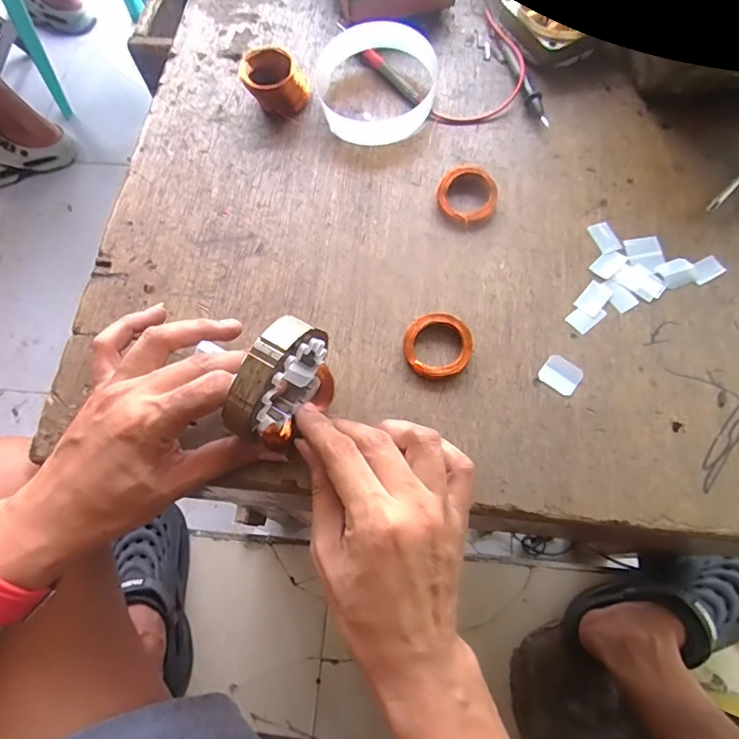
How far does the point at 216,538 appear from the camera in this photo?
77.0 cm

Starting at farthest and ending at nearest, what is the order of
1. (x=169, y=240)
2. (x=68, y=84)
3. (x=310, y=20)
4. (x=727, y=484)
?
(x=68, y=84)
(x=310, y=20)
(x=169, y=240)
(x=727, y=484)

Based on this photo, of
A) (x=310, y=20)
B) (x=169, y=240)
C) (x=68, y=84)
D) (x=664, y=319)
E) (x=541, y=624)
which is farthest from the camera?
(x=68, y=84)

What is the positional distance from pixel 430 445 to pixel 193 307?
0.197 metres

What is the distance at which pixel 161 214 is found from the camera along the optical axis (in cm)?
37.7

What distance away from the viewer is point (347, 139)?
1.296 feet

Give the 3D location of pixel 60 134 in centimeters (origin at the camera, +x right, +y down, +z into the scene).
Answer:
(-75.3, -57.4, 120.0)

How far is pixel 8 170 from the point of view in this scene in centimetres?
120.5

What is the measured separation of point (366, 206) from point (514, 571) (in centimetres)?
59.6

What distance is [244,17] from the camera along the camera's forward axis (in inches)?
17.78

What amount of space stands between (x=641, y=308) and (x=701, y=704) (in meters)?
0.410

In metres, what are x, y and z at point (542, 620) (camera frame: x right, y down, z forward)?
(0.246, 0.356, 0.699)

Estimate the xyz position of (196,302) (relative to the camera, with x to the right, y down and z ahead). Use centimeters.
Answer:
(-12.3, -4.8, 34.9)

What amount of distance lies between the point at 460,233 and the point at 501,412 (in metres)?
0.138

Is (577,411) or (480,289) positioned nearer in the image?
(577,411)

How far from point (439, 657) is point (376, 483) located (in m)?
0.092

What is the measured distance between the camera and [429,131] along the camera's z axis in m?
0.396

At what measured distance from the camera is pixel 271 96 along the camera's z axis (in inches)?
15.36

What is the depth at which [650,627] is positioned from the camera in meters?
0.577

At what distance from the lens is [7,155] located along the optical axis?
1.180 meters

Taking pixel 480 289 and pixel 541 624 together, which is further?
pixel 541 624

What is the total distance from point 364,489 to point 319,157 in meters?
0.274

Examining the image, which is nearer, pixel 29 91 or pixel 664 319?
pixel 664 319
